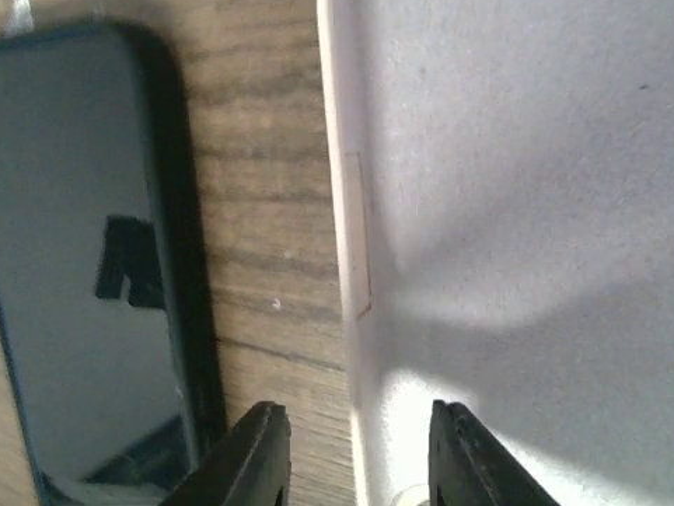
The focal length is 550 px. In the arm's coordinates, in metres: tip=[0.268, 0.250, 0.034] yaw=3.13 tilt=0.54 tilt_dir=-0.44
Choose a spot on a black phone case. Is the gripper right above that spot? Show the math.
Black phone case: pixel (171, 178)
Where the gripper would land: (406, 387)
Offset right in the image ≈ -0.052 m
Offset up in the image ≈ 0.041 m
Image right, in the arm's axes = (cos(yaw), sin(yaw)) = (cos(3.13), sin(3.13)) = (-1.000, 0.012)
Image up, in the arm's axes = (-sin(yaw), cos(yaw)) = (-0.012, -1.000)
Move = offset right × image right + offset up × image up = -0.052 × (-1.000, 0.012) + 0.041 × (-0.012, -1.000) = (0.052, -0.042) m
New position = tip + move = (0.268, 0.250) + (0.052, -0.042) = (0.320, 0.208) m
Distance to move = √(0.052² + (-0.042)²) = 0.067 m
Lined up (within 0.02 m)? 0.067 ≥ 0.02, so no
